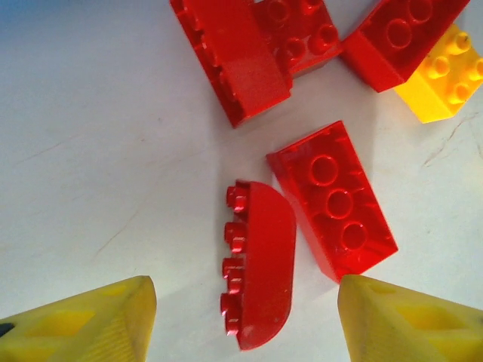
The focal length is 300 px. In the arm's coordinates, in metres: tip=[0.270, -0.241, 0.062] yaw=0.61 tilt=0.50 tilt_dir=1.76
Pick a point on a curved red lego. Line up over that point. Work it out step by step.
Curved red lego: at (260, 264)
Where the gripper would land: (236, 273)
Gap right in the picture ≈ 0.008 m
Gap up in the picture ≈ 0.005 m
Picture right, in the arm's axes = (cos(yaw), sin(yaw)) = (cos(0.61), sin(0.61)) = (0.820, 0.573)
Picture up, in the arm's axes = (-sin(yaw), cos(yaw)) = (-0.573, 0.820)
Move = gap right × picture right + gap up × picture up = 0.008 × (0.820, 0.573) + 0.005 × (-0.573, 0.820) = (0.004, 0.009) m
New position = tip + move = (0.270, -0.241) + (0.004, 0.009) = (0.274, -0.232) m
Length of the move = √(0.004² + 0.009²) = 0.010 m
Lined up already (within 0.02 m)? 0.010 < 0.02, so yes
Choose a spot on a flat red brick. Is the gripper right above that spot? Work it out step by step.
Flat red brick: at (332, 200)
Where the gripper would land: (236, 273)
Gap right in the picture ≈ 0.043 m
Gap up in the picture ≈ 0.027 m
Picture right, in the arm's axes = (cos(yaw), sin(yaw)) = (cos(0.61), sin(0.61)) = (0.820, 0.573)
Picture up, in the arm's axes = (-sin(yaw), cos(yaw)) = (-0.573, 0.820)
Move = gap right × picture right + gap up × picture up = 0.043 × (0.820, 0.573) + 0.027 × (-0.573, 0.820) = (0.020, 0.047) m
New position = tip + move = (0.270, -0.241) + (0.020, 0.047) = (0.290, -0.194) m
Length of the move = √(0.020² + 0.047²) = 0.051 m
Lined up (within 0.02 m)? 0.051 ≥ 0.02, so no
